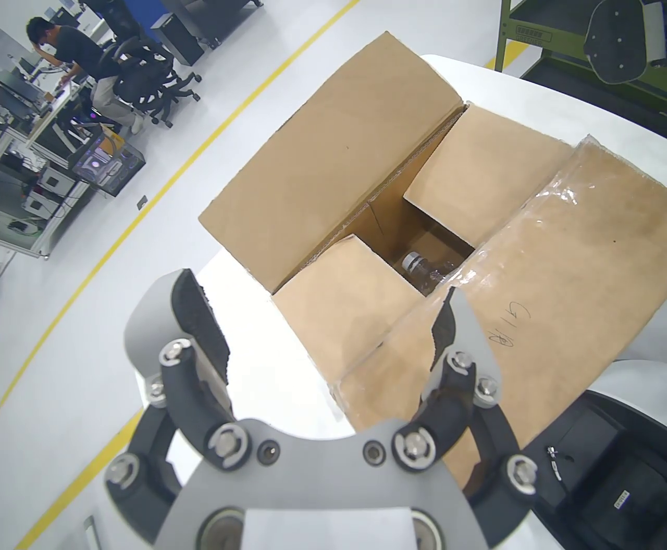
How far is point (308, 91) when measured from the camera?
67.87 inches

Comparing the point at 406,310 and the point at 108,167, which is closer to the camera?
the point at 406,310

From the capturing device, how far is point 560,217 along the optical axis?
0.20 m

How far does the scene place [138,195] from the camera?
2.18m

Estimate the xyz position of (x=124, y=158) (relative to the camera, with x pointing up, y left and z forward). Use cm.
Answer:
(113.6, 190.1, 224.8)

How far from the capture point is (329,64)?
174.3 centimetres

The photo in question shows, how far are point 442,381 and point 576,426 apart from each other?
0.73m

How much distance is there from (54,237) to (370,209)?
4.01 m

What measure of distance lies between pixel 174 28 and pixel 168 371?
13.641 ft

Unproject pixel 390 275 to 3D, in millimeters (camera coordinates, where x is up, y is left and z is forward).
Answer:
(3, -67, 251)

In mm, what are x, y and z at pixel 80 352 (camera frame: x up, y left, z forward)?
(-565, 1842, 1761)

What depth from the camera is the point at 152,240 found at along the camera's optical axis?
1.85 meters

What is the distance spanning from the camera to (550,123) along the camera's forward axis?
1.225 feet

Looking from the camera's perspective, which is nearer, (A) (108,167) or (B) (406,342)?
(B) (406,342)

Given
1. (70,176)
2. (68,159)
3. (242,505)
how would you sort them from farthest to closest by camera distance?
(70,176)
(68,159)
(242,505)

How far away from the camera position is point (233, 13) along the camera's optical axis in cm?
265.0

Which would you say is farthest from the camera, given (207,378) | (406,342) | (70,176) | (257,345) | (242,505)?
(70,176)

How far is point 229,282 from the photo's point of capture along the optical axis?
0.55 meters

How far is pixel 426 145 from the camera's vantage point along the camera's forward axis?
0.884 ft

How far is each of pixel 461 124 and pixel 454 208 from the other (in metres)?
0.09

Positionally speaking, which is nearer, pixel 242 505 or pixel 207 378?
pixel 242 505

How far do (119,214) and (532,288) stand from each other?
294.0 cm

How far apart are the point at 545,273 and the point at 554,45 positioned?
36.37 inches
